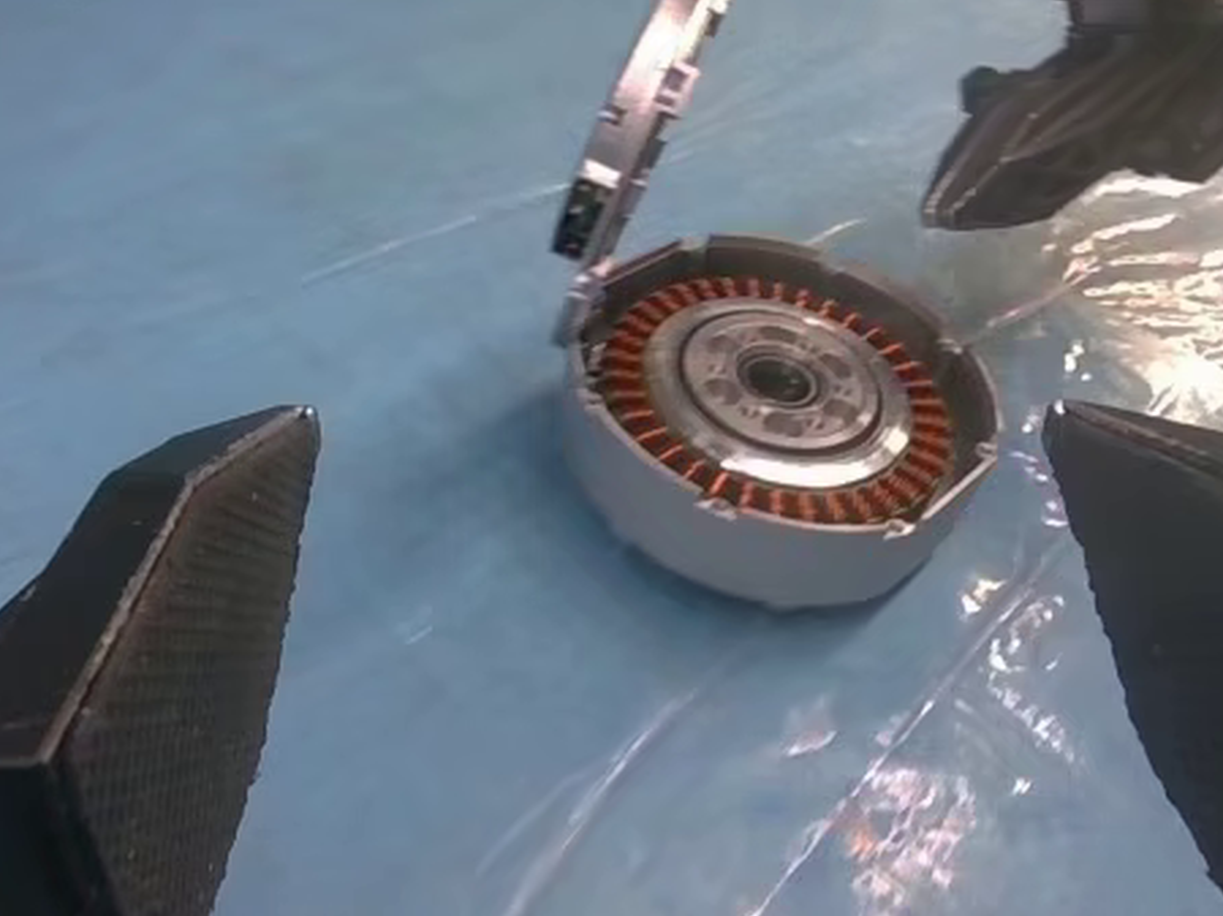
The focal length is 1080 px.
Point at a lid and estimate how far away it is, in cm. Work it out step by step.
Location: (650, 96)
Endpoints: (611, 87), (675, 117)
Span in pixels = √((675 - 611)² + (117 - 87)²) = 71 px
Physical span ≈ 1.2 cm
Depth = focal length × physical span / span in pixels = 1080 × 1.2 / 71 = 18.3 cm
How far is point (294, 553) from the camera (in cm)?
10.0
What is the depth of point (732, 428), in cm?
22.1
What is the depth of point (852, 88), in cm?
41.6
